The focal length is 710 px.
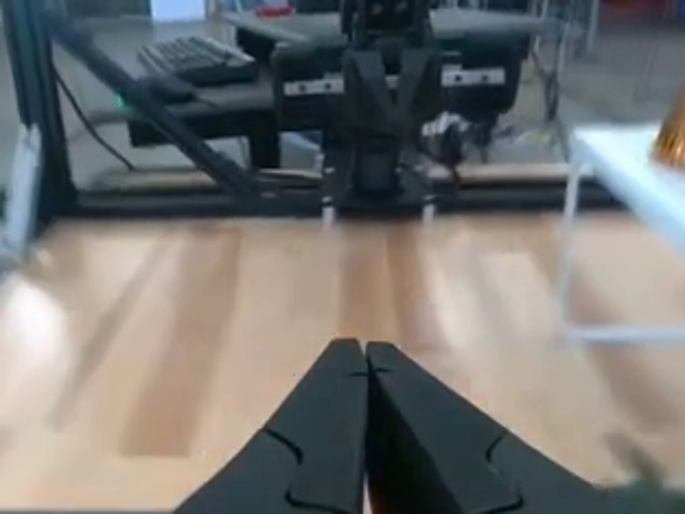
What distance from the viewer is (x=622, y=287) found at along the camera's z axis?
0.60m

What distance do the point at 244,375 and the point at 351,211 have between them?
1.030 feet

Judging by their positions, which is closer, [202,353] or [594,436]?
[594,436]

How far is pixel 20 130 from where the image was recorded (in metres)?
0.73

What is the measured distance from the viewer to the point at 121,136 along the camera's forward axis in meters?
0.90

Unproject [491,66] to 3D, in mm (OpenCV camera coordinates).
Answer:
(117, -150, 567)

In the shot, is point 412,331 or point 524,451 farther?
point 412,331

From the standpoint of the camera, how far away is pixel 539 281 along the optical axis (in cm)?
62.1

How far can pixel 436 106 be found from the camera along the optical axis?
1.885 feet

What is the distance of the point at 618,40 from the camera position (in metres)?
4.89

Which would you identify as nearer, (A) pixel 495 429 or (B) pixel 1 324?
(A) pixel 495 429

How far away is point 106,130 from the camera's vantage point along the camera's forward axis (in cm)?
85.6

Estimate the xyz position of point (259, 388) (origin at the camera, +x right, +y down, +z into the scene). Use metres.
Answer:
(-0.056, 0.088, 0.473)

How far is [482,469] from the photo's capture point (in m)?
0.07

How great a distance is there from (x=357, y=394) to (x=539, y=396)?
406 millimetres

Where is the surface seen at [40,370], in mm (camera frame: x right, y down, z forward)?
(-216, 82, 494)

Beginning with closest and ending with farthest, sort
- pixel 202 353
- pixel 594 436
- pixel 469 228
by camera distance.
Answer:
pixel 594 436
pixel 202 353
pixel 469 228

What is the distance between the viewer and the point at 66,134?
0.76m

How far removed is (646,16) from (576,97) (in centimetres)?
96.3

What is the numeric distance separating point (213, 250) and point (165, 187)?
171 millimetres

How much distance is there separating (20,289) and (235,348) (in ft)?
0.76

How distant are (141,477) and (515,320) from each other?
305 millimetres

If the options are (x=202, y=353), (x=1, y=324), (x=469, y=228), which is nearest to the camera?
(x=202, y=353)
